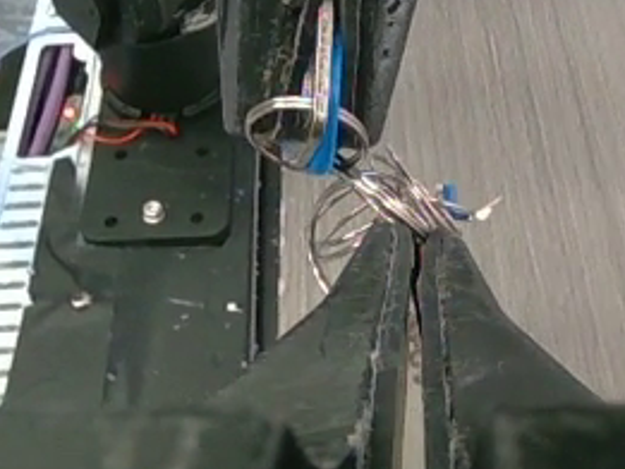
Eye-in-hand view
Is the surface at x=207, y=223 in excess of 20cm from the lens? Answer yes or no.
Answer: yes
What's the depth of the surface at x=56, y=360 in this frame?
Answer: I'd estimate 42.7cm.
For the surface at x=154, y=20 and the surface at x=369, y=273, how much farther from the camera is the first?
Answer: Something like 27.8cm.
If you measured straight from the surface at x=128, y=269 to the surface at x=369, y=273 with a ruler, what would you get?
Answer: ~34.4cm
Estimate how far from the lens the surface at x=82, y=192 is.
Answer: Depth: 47.5cm.
